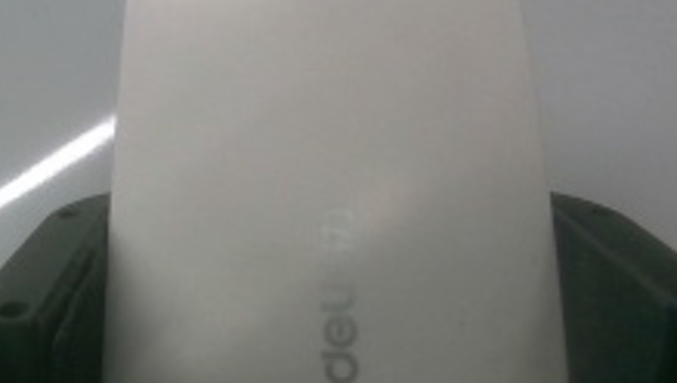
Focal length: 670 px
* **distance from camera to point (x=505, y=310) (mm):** 91
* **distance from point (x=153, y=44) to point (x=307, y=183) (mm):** 31
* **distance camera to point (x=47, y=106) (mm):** 130
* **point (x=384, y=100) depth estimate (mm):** 97
